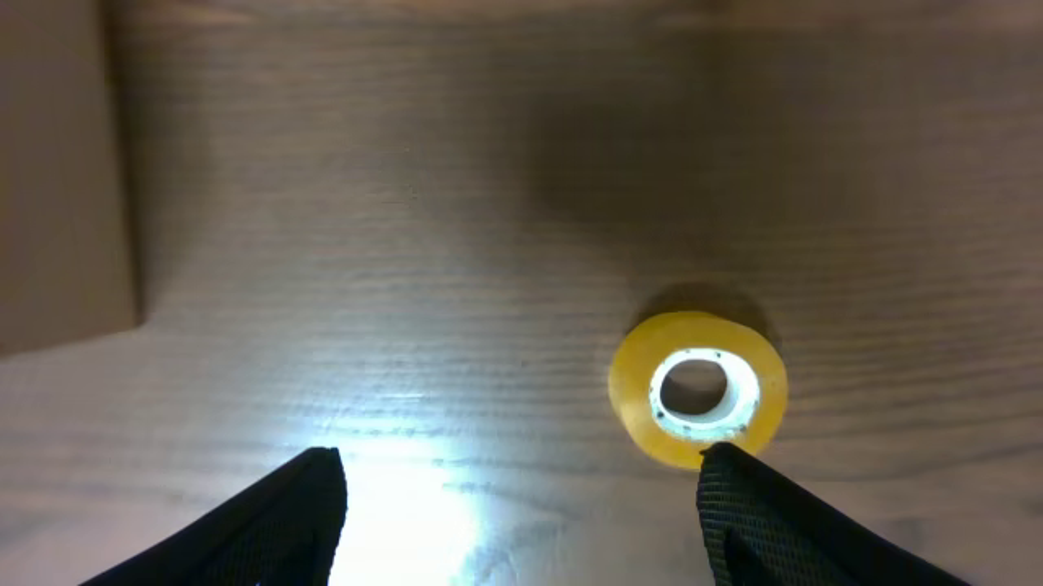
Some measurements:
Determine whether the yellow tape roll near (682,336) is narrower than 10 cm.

yes

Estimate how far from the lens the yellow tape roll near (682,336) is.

18.0 cm

